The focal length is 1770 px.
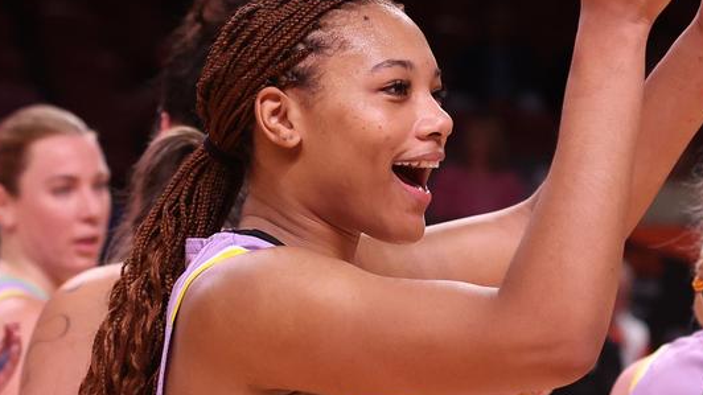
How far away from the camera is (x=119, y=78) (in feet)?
36.7

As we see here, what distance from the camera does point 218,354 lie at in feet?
6.11

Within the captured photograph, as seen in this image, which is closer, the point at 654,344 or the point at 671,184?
the point at 654,344

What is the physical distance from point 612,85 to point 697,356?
105cm

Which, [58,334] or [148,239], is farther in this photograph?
[58,334]

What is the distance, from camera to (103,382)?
2.07 metres

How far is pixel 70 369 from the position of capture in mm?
2804

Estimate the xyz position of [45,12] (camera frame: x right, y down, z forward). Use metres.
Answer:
(-2.05, -1.24, 11.87)

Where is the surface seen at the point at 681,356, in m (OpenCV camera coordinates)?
(0.51, 0.25, 2.76)

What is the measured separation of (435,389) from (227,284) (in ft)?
0.84

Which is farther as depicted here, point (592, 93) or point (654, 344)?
point (654, 344)

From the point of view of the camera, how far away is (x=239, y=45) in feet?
6.58

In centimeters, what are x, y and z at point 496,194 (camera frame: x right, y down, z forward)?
(78, -1, 952)

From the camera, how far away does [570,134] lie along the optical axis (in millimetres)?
1767

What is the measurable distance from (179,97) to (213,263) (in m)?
1.16

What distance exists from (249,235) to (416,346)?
31 cm

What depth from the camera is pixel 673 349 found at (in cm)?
279

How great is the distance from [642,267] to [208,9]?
7.12m

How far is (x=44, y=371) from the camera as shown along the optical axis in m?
2.83

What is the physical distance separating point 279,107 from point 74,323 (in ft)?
3.12

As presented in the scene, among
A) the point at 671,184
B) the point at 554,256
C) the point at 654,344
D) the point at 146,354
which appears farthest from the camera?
the point at 671,184

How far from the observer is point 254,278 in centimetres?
184

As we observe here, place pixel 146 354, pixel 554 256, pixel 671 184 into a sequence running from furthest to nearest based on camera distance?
pixel 671 184, pixel 146 354, pixel 554 256
